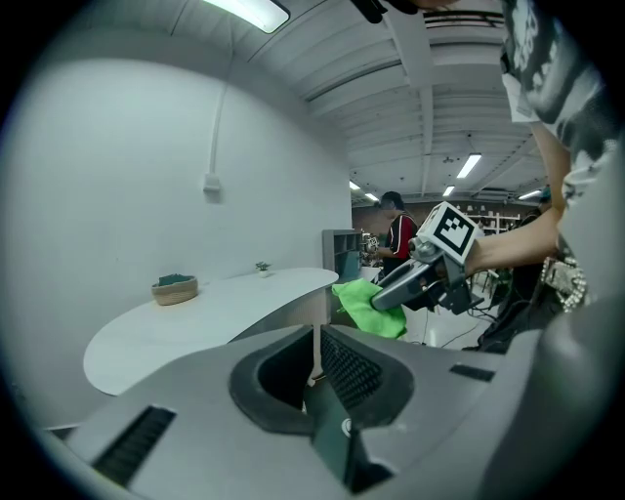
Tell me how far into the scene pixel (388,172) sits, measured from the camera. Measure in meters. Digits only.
3.49
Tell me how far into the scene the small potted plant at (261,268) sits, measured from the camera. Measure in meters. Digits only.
0.86
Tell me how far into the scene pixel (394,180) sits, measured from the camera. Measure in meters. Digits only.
3.91
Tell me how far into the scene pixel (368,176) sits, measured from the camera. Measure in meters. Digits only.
3.82
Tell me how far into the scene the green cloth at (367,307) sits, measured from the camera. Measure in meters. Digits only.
0.21
